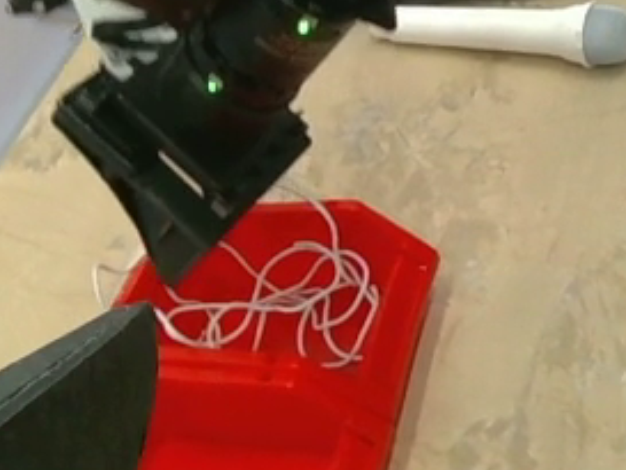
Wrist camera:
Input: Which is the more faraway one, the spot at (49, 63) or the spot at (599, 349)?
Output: the spot at (49, 63)
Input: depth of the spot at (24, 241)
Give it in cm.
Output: approximately 78.1 cm
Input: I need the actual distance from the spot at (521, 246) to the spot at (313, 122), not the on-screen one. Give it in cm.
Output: approximately 23.5 cm
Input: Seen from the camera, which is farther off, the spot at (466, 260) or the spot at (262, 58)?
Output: the spot at (466, 260)
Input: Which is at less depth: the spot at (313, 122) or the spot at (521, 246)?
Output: the spot at (521, 246)
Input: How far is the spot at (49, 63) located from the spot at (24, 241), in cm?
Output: approximately 26.0 cm
